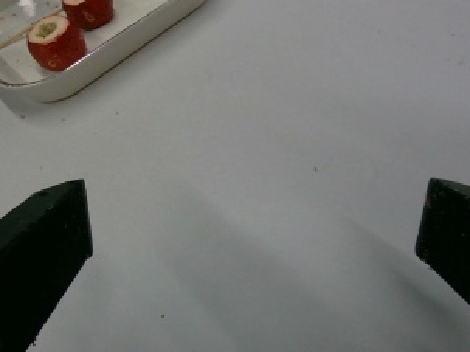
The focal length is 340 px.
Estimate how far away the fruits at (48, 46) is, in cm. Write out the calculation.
Real size ≈ 3.0 cm
Endpoints: (33, 58), (78, 27)
Size in the image = √((78 - 33)² + (58 - 27)²) = 55 px
Distance from the camera = focal length · real size / size in the image = 340 · 3.0 / 55 = 18.5 cm
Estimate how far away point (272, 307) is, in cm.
10.6
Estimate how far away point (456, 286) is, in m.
0.074
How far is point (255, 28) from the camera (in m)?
0.193
